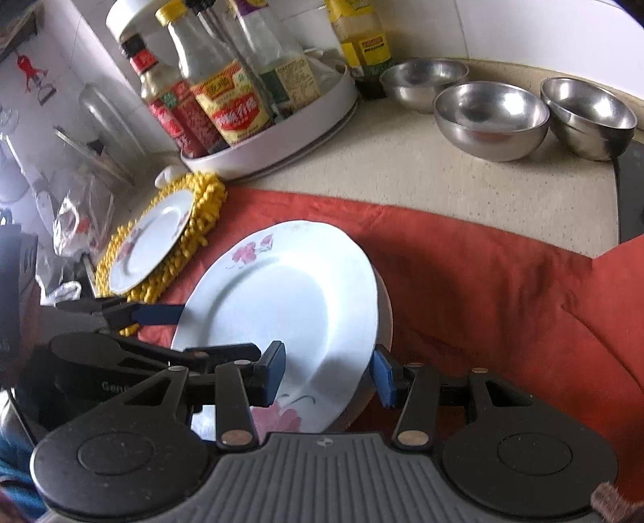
From the viewpoint of this photo, the spot at pixel (71,353) is 4.4 inches away.
From where the picture was taken, the spot at pixel (158,327) is about 11.1 inches away.
The picture puts the spot at pixel (381,45) at a depth of 12.6 inches.
Taking depth into account, the spot at pixel (287,386) and the spot at pixel (354,411) are 1.6 inches apart.
In this image, the depth of the spot at pixel (171,380) is roughly 3.1 inches.
